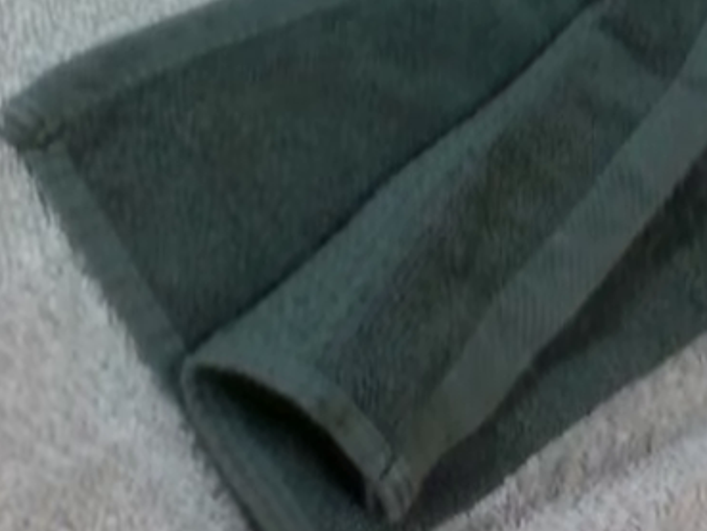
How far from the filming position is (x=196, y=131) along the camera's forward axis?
27.5 cm

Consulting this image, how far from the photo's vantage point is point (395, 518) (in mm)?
262

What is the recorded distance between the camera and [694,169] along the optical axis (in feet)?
1.03

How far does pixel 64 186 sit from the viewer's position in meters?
0.26

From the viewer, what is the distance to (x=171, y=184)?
270 millimetres

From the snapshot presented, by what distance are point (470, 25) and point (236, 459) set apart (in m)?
0.13

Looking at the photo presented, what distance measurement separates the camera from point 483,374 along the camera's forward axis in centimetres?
27.8

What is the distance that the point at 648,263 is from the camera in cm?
30.1

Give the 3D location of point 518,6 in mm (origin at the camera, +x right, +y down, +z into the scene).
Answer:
(44, -70, 311)

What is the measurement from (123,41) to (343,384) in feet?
0.31

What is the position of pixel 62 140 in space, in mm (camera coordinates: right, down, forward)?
(-63, -27, 264)

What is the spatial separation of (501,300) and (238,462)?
0.245 feet

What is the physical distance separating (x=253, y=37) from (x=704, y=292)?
0.13m

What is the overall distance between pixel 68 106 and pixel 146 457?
0.08m

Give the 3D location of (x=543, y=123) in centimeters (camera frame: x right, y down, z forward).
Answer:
(5.0, -3.7, 30.2)

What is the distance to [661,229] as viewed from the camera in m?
0.30

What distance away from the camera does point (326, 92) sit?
28.8 cm

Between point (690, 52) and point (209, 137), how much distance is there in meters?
0.14
